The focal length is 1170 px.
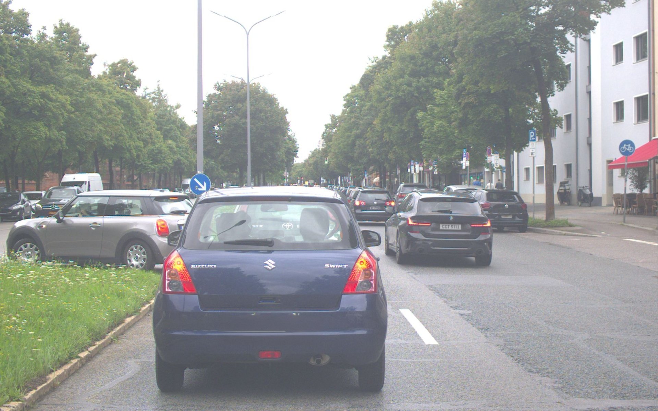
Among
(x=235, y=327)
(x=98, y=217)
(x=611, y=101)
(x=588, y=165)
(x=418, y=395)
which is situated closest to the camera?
(x=235, y=327)

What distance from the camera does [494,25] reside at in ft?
129

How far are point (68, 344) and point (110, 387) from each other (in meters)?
0.83

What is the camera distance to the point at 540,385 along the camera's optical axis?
9.13 meters

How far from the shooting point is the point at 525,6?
38945 millimetres

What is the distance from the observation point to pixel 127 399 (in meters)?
8.43

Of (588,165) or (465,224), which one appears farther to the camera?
(588,165)

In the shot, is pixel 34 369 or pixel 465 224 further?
pixel 465 224

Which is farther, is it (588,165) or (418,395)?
(588,165)

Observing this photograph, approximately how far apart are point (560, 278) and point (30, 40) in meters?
49.3

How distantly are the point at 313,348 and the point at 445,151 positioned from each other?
52541 mm

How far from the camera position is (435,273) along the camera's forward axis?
20.7m

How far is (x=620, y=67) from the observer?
60063 millimetres

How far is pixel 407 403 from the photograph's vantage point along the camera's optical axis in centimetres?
826

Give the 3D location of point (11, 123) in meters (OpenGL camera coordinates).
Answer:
(-15.42, 3.77, -57.41)

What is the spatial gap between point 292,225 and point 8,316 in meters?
3.21

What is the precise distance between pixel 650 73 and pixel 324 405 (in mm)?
49984

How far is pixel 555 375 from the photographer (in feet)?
31.4

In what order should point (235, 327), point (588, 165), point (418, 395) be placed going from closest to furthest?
point (235, 327)
point (418, 395)
point (588, 165)

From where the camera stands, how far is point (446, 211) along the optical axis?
21.8m

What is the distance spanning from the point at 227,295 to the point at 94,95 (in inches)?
2736

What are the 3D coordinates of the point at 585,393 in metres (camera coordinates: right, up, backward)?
(1.93, -1.42, -8.73)

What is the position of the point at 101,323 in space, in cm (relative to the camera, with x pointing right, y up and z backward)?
(-207, -111, -1077)
